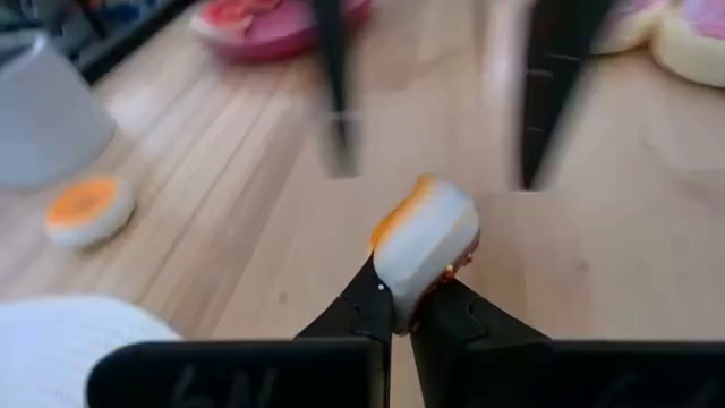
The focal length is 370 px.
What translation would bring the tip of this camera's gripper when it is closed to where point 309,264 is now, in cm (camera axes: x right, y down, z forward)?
(-3.8, 0.9, 7.1)

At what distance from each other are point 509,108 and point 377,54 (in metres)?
0.132

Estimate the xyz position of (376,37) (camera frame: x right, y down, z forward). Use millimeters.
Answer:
(10, -156, 335)

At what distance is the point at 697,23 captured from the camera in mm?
210

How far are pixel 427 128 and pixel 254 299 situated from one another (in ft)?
0.478

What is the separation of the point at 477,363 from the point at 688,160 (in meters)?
0.201

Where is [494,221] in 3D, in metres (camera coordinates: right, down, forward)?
(0.063, 0.007, 0.179)

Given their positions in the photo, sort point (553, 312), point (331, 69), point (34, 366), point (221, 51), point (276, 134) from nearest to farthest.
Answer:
1. point (331, 69)
2. point (553, 312)
3. point (34, 366)
4. point (276, 134)
5. point (221, 51)

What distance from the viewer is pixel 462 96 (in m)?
0.251

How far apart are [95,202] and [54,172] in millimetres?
96

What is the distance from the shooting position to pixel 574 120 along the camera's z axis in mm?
216

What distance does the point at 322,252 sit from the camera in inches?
7.26

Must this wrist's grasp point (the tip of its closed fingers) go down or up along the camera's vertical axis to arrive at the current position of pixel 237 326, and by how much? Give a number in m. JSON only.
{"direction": "down", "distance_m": 0.035}

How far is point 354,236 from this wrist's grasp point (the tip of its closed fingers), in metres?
0.080

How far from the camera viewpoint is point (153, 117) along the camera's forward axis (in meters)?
0.312

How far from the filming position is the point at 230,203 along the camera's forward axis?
22.0cm

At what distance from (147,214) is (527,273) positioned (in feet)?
0.715

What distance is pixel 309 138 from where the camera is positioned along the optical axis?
0.820 ft

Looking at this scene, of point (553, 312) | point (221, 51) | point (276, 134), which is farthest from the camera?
point (221, 51)

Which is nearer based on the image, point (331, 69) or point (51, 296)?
point (331, 69)

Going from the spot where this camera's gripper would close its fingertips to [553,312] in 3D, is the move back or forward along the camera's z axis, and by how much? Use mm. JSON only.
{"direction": "forward", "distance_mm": 35}

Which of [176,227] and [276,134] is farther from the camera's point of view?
[276,134]

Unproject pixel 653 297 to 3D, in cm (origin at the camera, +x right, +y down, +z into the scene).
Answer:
(11.2, 3.5, 14.2)

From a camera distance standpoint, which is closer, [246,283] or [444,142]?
[246,283]

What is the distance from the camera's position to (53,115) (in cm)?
25.9

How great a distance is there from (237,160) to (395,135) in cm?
10.8

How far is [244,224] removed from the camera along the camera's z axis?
0.678 ft
